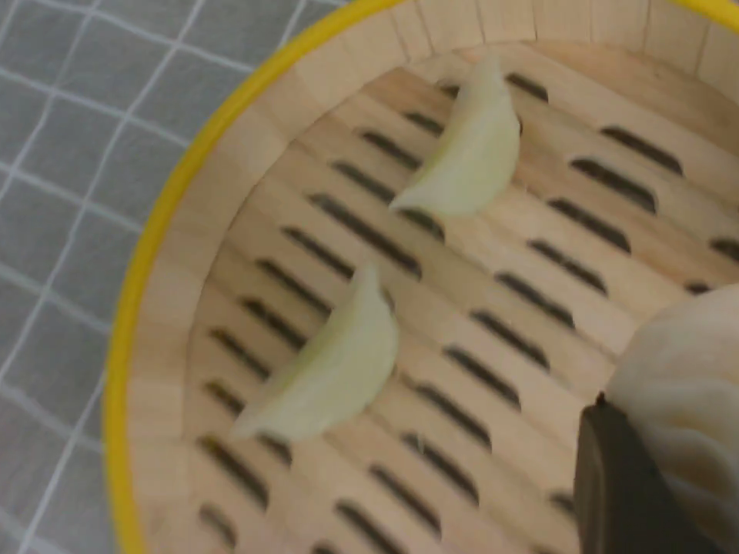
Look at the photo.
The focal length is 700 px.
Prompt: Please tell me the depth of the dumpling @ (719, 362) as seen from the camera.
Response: Around 0.119 m

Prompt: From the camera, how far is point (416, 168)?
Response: Around 0.259 m

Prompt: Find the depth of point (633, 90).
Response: Around 0.244 m

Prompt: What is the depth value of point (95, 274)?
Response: Around 0.293 m

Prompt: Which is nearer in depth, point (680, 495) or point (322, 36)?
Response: Point (680, 495)

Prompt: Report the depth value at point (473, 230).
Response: Around 0.245 m

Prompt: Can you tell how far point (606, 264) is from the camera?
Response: Around 0.231 m

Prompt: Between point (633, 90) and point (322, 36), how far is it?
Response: Around 0.112 m

